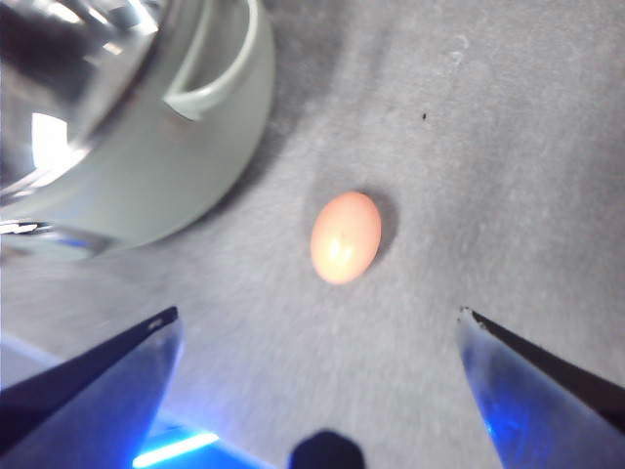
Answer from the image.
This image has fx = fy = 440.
How far must I push the gripper forward so the fingertips line up with the lid near (72,54)?
Answer: Approximately 249 mm.
How far must I push the gripper forward so the fingertips line up with the egg near (346,236)?
Answer: Approximately 133 mm.
Where's the lid near (72,54) relative to the claw, left or right?
Answer: Hmm, left.
Tell me the sideways offset of the egg near (346,236) relative to the end effector.
Answer: Roughly 16 mm right for the egg near (346,236).
